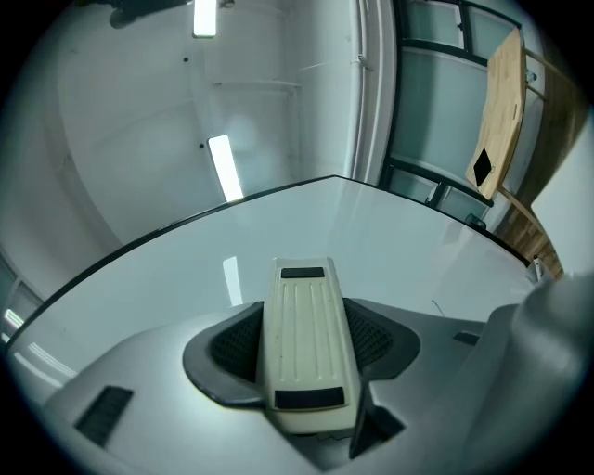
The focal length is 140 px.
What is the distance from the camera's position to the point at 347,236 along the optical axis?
0.616 feet

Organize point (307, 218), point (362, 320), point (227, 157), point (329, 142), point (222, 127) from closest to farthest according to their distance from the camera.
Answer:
point (362, 320) → point (307, 218) → point (227, 157) → point (222, 127) → point (329, 142)

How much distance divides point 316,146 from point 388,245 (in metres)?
2.20

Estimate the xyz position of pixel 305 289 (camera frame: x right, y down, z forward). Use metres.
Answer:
(0.007, 0.042, 0.105)

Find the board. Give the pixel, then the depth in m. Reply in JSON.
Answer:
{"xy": [185, 277], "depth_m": 0.115}

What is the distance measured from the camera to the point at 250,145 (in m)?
1.76

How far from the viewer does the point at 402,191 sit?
1.80 m

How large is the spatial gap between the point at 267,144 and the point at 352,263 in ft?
7.70

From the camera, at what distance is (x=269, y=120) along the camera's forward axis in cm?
170.6

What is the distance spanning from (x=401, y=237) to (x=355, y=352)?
0.19 metres

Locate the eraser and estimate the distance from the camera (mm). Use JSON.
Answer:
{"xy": [305, 343], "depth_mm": 82}

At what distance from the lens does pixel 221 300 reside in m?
0.10

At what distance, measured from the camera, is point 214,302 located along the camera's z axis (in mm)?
100

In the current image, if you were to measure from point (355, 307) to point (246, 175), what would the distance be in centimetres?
228.6

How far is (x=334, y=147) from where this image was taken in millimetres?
1703

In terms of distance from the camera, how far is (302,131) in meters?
1.89

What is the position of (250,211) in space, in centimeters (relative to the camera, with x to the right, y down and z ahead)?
(-7.9, -4.1, 22.9)

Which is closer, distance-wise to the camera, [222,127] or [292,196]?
[292,196]

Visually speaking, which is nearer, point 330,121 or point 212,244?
point 212,244
